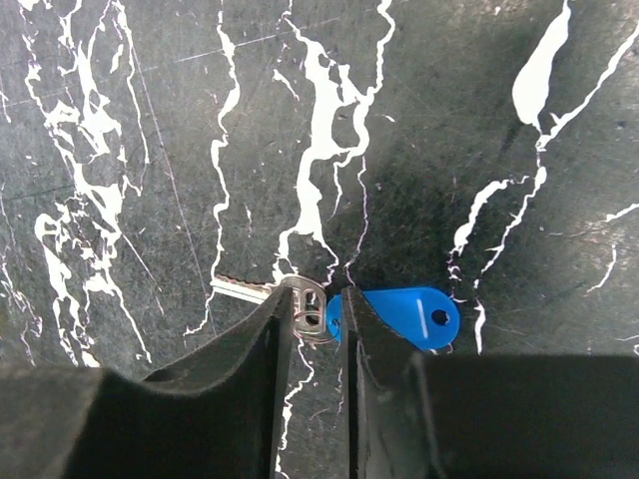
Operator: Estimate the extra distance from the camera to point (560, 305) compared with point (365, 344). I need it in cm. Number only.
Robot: 3.4
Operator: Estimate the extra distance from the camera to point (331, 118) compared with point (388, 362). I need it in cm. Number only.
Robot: 5.3
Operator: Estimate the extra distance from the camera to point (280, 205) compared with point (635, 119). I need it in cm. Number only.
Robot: 5.4
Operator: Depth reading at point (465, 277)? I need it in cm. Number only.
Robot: 13.4
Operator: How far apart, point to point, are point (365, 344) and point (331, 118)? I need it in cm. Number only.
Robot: 7.3
